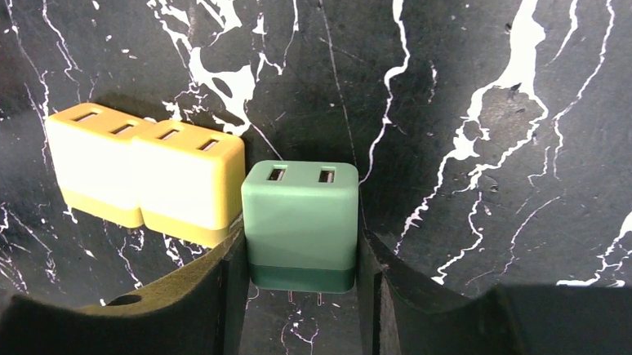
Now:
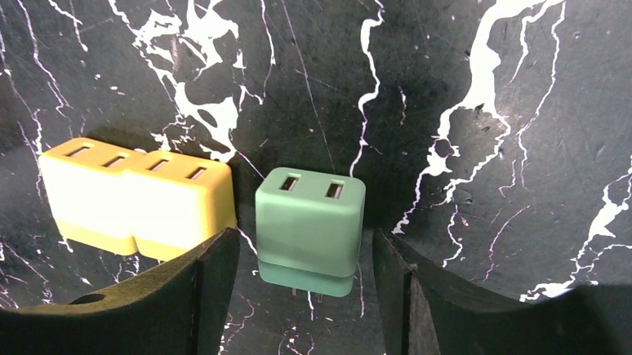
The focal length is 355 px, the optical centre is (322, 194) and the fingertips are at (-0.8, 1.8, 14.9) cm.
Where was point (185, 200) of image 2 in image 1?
[196, 172]
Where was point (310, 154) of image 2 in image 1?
[329, 131]
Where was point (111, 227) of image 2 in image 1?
[118, 197]
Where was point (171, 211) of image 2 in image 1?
[180, 183]
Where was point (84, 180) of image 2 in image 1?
[91, 147]
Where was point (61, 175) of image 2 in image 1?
[68, 140]
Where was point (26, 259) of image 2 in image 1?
[30, 227]
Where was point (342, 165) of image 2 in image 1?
[362, 144]
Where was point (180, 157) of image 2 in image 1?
[191, 128]
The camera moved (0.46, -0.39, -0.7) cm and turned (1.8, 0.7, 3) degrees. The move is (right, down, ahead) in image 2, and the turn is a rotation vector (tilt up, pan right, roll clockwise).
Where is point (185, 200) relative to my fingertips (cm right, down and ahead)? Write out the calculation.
Same point in image 1: (196, 172)
Lens distortion: small
Corrected for the turn = (196, 172) rotated by (-1.8, -0.7, -3) degrees = (191, 190)
Shift in y = 190 - 200 = -10 px
Pixels from centre = 190 - 194 = -4 px
Depth = (focal length * move down - pixels from centre * move ahead) / shift = (355 * (-0.39) - (-4) * (-0.7)) / (-10) = (-138.45 - 2.8) / (-10) = -141.25 / (-10) = 14.1 cm
Right of the camera = (x - centre x) * depth / focal length = (185 - 322) * 14.1 / 355 = -5.4 cm
Down from the camera = (y - centre y) * depth / focal length = (200 - 194) * 14.1 / 355 = 0.2 cm
Offset = (right, down, depth) - fingertips = (-5.4, 0.2, 14.1) - (-0.8, 1.8, 14.9) = (-4.6, -1.6, -0.8) cm
Between the fingers? maybe
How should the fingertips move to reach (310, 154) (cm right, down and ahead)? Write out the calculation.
Same point in image 1: (329, 131)
Lens distortion: small
Corrected for the turn = (329, 131) rotated by (-1.8, -0.7, -3) degrees = (322, 142)
Shift in x = 322 - 310 = 12 px
Pixels from centre = 322 - 322 = 0 px
Depth = (focal length * move right - pixels from centre * move ahead) / shift = (355 * 0.46 - 0 * (-0.7)) / 12 = (163.3 - 0) / 12 = 163.3 / 12 = 13.6 cm
Right of the camera = (x - centre x) * depth / focal length = (310 - 322) * 13.6 / 355 = -0.5 cm
Down from the camera = (y - centre y) * depth / focal length = (154 - 194) * 13.6 / 355 = -1.5 cm
Offset = (right, down, depth) - fingertips = (-0.5, -1.5, 13.6) - (-0.8, 1.8, 14.9) = (0.3, -3.3, -1.3) cm
Between the fingers? no
